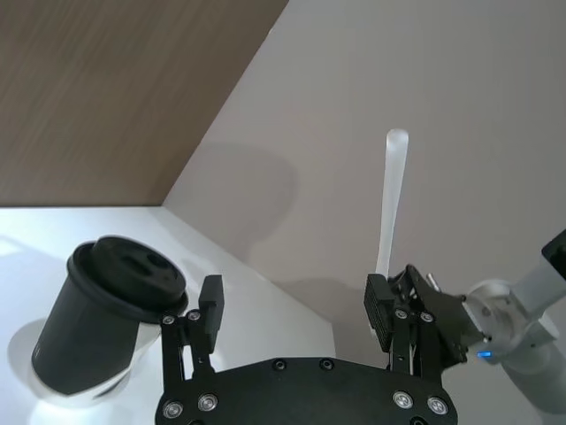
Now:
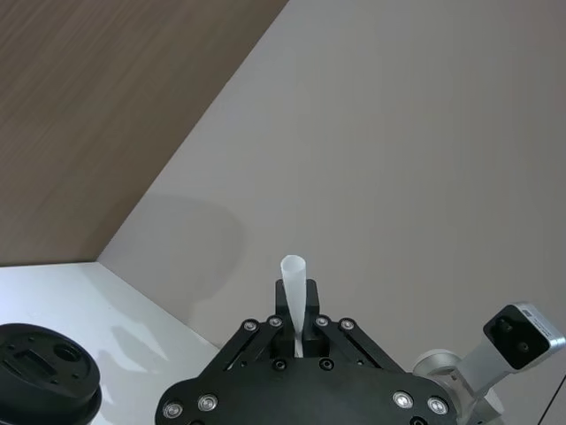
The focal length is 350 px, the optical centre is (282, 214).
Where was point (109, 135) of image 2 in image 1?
[167, 81]
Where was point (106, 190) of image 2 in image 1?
[167, 137]
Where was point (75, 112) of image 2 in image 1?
[138, 60]
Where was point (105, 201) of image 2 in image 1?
[167, 148]
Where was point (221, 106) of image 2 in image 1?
[270, 48]
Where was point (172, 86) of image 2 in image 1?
[222, 29]
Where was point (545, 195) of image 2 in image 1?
out of view
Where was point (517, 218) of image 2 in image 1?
out of view
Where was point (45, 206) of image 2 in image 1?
[117, 152]
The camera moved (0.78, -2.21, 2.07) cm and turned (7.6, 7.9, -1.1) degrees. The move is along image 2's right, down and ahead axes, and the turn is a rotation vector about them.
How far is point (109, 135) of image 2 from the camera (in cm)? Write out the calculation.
Match in image 1: (167, 81)
Lens distortion: small
Without the rotation = (167, 81) rotated by (-7.6, -7.9, 1.1) degrees = (119, 124)
Shift in y = 124 - 135 = -11 px
Pixels from centre = 124 - 214 = -90 px
Depth = (focal length × move down - pixels from centre × move ahead) / shift = (350 × (-2.21) - (-90) × 2.07) / (-11) = (-773.5 - (-186.3)) / (-11) = -587.2 / (-11) = 53.4 cm
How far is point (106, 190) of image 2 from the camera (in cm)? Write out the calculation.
Match in image 1: (167, 137)
Lens distortion: small
Without the rotation = (167, 137) rotated by (-7.6, -7.9, 1.1) degrees = (115, 179)
Shift in y = 179 - 190 = -11 px
Pixels from centre = 179 - 214 = -35 px
Depth = (focal length × move down - pixels from centre × move ahead) / shift = (350 × (-2.21) - (-35) × 2.07) / (-11) = (-773.5 - (-72.45)) / (-11) = -701.05 / (-11) = 63.7 cm
